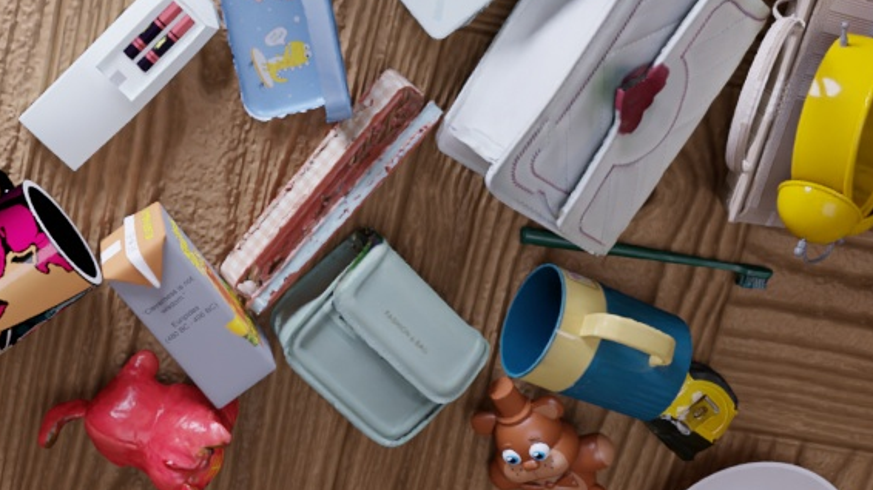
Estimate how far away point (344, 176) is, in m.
0.910
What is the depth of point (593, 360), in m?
0.919
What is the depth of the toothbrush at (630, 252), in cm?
100.0
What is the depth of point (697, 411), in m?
1.006
